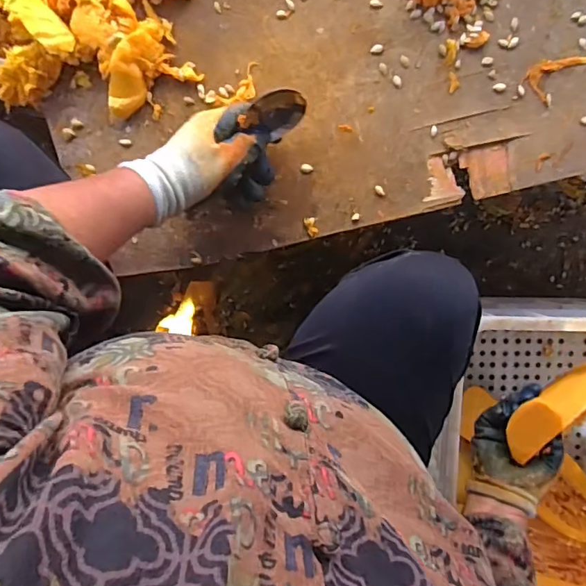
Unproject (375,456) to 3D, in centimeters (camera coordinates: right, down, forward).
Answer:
(5.1, 10.0, 30.1)

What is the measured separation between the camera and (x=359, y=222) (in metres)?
0.539

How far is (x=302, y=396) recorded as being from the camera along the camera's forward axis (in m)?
0.308

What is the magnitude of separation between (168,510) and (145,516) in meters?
0.010

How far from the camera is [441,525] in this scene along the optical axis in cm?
29.3

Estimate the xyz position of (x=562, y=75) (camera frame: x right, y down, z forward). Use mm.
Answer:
(289, -233, 522)

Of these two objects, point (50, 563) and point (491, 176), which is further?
point (491, 176)

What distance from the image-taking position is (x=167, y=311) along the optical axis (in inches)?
33.68

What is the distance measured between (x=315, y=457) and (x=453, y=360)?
0.683 feet

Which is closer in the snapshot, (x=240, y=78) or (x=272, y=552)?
(x=272, y=552)

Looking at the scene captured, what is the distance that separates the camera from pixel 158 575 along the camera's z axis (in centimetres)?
17.8

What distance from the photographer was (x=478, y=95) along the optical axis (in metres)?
0.524

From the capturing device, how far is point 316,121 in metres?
0.529

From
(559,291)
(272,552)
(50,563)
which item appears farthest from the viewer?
(559,291)

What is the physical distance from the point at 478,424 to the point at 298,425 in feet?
1.346

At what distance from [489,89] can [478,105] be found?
0.021 metres

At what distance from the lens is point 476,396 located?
84.7 cm

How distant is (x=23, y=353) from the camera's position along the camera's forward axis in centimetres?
25.7

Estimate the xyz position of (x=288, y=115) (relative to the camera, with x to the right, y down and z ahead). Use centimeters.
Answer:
(-0.3, -16.9, 48.1)

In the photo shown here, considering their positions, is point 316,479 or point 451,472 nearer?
point 316,479

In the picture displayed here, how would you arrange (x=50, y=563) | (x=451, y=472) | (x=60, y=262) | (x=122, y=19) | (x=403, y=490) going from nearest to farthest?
(x=50, y=563) → (x=403, y=490) → (x=60, y=262) → (x=122, y=19) → (x=451, y=472)

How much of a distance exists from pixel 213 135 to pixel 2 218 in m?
0.190

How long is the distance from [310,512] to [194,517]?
57 millimetres
